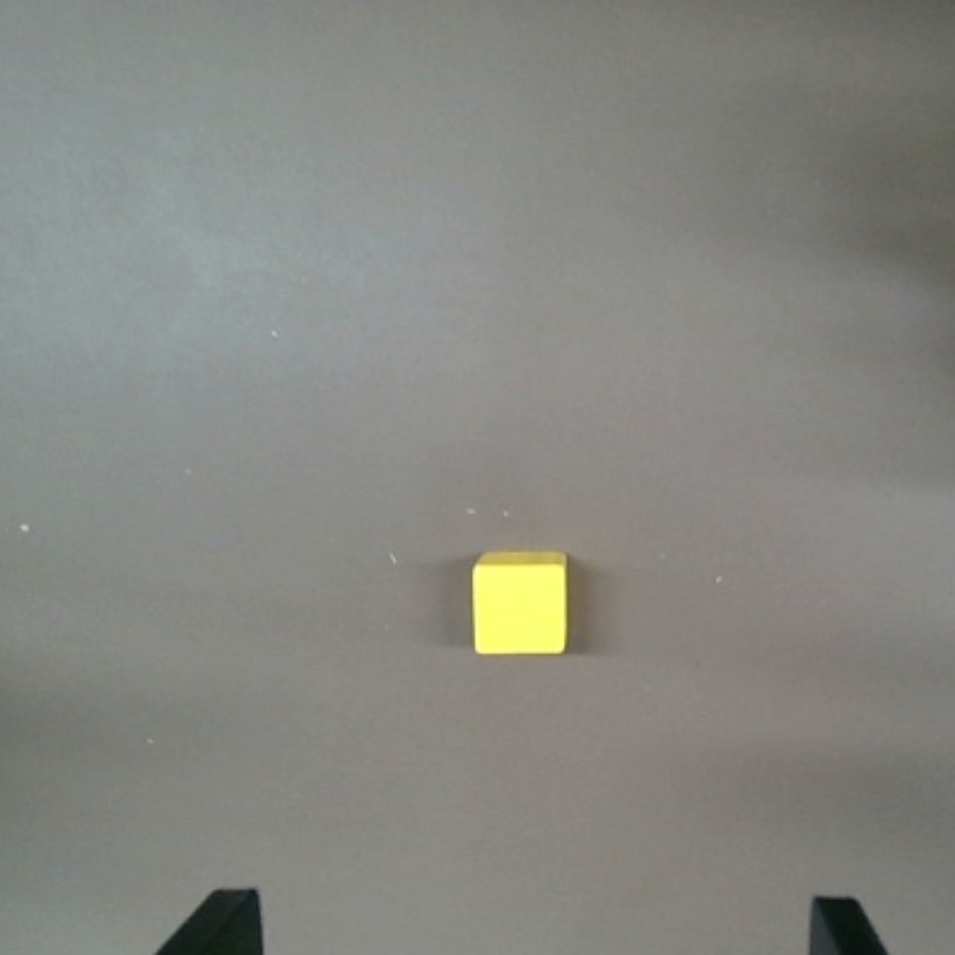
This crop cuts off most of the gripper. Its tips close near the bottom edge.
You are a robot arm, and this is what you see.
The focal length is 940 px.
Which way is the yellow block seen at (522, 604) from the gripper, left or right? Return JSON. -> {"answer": "left"}
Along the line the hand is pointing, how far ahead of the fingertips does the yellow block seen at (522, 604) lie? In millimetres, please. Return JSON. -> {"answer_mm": 347}
